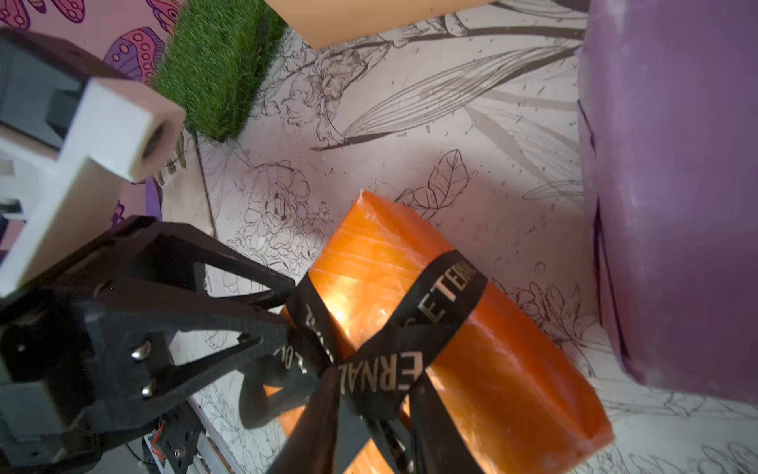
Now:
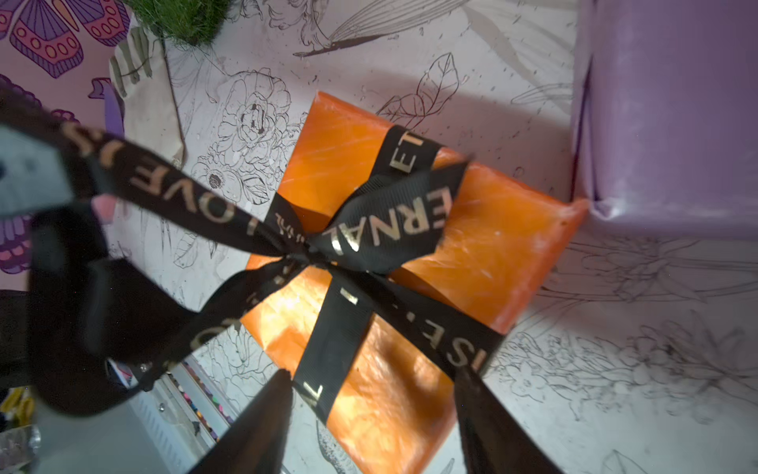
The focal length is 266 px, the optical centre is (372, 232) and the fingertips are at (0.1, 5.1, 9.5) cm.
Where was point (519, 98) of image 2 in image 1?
[531, 193]
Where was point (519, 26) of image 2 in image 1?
[522, 125]
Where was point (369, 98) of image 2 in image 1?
[382, 190]
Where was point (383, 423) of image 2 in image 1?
out of view
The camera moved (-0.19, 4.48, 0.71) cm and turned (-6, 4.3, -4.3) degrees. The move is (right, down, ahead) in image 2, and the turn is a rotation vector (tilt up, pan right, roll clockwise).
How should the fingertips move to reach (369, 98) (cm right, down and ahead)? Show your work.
Same point in image 1: (382, 190)
Lens distortion: small, but non-square pixels can throw off triangulation
Depth: about 21.9 cm
Right of the camera: about -0.2 cm
Down from the camera: about -10.2 cm
Offset = (right, down, depth) - fingertips = (-0.2, -10.2, 21.9) - (0.1, 5.1, 9.5) = (-0.3, -15.3, 12.4) cm
If I closed now, would that point be between the fingertips? no
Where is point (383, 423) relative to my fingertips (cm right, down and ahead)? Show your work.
Same point in image 1: out of view, so can't triangulate
Depth: about 11.5 cm
Right of the camera: about 0.5 cm
Down from the camera: about 7.7 cm
Offset = (right, down, depth) - fingertips = (0.5, 7.7, 11.5) - (0.1, 5.1, 9.5) = (0.4, 2.6, 2.0) cm
If I closed now, would that point be between the fingertips? no
